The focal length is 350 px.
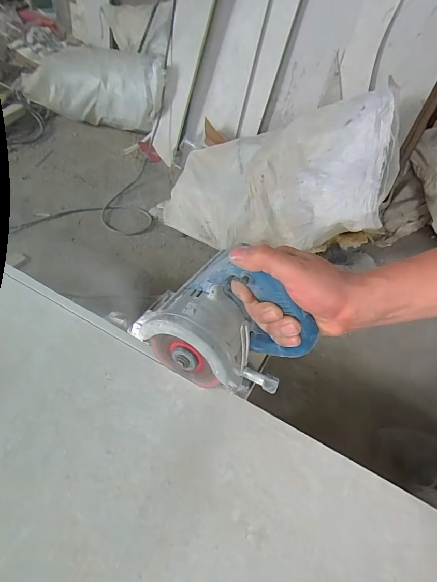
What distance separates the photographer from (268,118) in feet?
3.60

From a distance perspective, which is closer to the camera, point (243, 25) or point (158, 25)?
point (243, 25)

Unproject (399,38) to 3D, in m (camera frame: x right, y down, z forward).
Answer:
(0.426, -0.595, 0.815)

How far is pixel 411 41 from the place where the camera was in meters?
0.81

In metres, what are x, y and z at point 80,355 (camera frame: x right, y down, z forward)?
(-0.176, 0.082, 0.441)

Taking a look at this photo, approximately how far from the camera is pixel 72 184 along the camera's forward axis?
3.688ft

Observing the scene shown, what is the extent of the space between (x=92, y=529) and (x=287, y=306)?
11.07 inches

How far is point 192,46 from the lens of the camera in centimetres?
102.6

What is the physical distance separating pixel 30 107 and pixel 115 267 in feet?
2.97

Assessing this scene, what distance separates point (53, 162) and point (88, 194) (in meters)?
0.25

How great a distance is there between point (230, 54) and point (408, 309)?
100.2 centimetres

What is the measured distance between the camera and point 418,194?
1052mm

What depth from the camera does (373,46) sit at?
0.85 m

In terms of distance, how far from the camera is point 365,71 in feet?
2.92

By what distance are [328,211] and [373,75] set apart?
0.38 metres

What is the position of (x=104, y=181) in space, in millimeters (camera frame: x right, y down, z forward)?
(-380, -365, 1155)

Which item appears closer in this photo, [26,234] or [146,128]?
[26,234]

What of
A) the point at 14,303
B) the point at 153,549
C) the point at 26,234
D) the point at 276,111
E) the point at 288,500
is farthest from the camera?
the point at 276,111

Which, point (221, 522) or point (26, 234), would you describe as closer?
point (221, 522)

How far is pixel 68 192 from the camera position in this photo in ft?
3.60

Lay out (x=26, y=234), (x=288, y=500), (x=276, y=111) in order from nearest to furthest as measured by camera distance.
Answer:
1. (x=288, y=500)
2. (x=26, y=234)
3. (x=276, y=111)

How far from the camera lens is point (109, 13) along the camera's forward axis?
1453 mm

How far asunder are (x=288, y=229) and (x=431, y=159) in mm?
500
